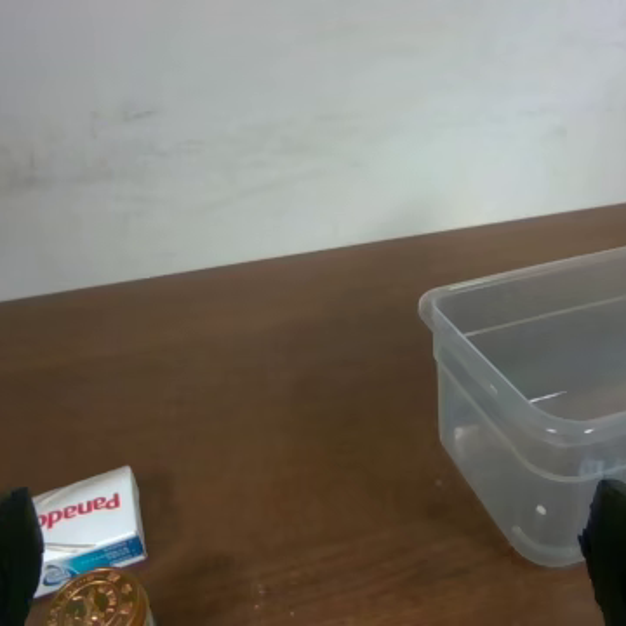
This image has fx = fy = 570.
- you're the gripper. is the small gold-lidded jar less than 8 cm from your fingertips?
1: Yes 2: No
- 2: No
